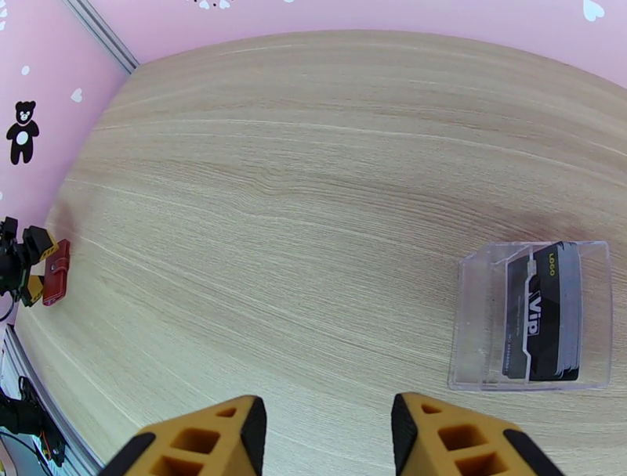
* **depth at the spot at (397,138):** 13 in
* **the spot at (474,281) z-depth:** 10 in
* **dist the spot at (271,119) to the spot at (397,138):** 6 in
* **camera range to the spot at (296,54):** 17 in
* **the spot at (271,119) distance to camera:** 15 in
* **the spot at (504,54) distance from the spot at (474,281):** 12 in
